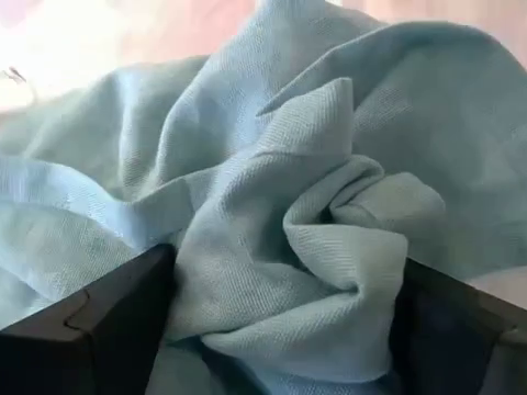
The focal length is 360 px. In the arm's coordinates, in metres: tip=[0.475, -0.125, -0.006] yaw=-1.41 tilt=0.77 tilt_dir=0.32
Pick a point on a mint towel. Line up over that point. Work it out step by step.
Mint towel: pixel (326, 252)
Where the gripper would land: (272, 262)
Error right in the image ~ 0.014 m
Error up in the image ~ -0.004 m
Image right, in the arm's axes = (cos(yaw), sin(yaw)) = (cos(-1.41), sin(-1.41)) = (0.160, -0.987)
Image up, in the arm's axes = (-sin(yaw), cos(yaw)) = (0.987, 0.160)
Move = error right * image right + error up * image up = 0.014 * (0.160, -0.987) + (-0.004) * (0.987, 0.160) = (-0.002, -0.014) m
Goal = tip + move = (0.475, -0.125) + (-0.002, -0.014) = (0.473, -0.139) m
Distance to move = sqrt((-0.002)**2 + (-0.014)**2) = 0.014 m
Already lined up (within 0.02 m)? 0.014 < 0.02, so yes
